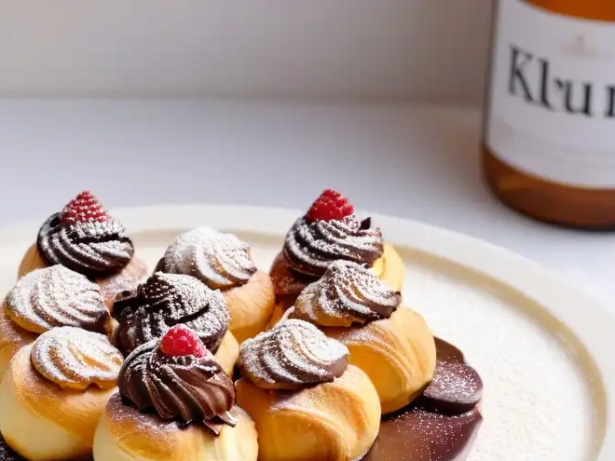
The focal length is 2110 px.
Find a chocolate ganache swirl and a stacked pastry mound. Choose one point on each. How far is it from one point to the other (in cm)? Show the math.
Chocolate ganache swirl: at (170, 311), depth ≈ 79.7 cm
Stacked pastry mound: at (205, 354), depth ≈ 75.7 cm
Offset across the image ≈ 2.1 cm
Depth offset = 79.7 - 75.7 = 4.0 cm
Total distance = sqrt(offset across the image^2 + depth offset^2) = sqrt(2.1^2 + 4.0^2) = 4.5 cm
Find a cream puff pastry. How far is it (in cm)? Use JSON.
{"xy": [175, 430], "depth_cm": 75.0}
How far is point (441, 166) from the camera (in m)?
1.13
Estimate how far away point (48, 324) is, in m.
0.81
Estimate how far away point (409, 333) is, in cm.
81.8
